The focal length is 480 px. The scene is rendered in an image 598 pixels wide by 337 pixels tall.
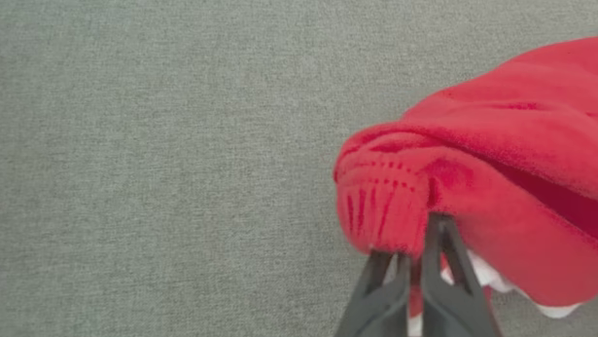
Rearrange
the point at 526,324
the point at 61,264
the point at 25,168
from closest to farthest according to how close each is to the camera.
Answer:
the point at 526,324 → the point at 61,264 → the point at 25,168

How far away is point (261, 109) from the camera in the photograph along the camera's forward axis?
0.242 metres

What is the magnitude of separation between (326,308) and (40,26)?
20.5cm

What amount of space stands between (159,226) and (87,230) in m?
0.028

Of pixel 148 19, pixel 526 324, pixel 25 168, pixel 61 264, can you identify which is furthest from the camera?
pixel 148 19

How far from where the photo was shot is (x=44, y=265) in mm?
211

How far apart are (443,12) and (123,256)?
0.214m

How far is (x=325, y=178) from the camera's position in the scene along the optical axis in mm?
222

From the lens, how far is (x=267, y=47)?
263 millimetres

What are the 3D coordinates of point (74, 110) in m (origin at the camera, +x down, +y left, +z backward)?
(-0.026, 0.101, -0.245)

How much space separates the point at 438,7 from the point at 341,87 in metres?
0.090

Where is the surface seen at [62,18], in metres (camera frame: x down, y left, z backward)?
(-0.077, 0.119, -0.277)

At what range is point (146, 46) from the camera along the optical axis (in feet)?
0.870

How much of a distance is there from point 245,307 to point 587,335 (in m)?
0.147

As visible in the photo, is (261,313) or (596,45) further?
(596,45)

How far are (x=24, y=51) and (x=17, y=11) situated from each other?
0.101 ft

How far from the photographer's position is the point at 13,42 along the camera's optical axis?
0.881 feet

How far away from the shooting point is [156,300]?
201mm

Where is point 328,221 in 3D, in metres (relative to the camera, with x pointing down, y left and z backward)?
(0.024, -0.013, -0.212)

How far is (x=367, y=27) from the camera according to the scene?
271mm

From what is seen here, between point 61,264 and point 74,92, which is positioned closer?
point 61,264

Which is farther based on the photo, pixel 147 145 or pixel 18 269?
pixel 147 145

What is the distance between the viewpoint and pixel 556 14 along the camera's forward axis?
281 millimetres
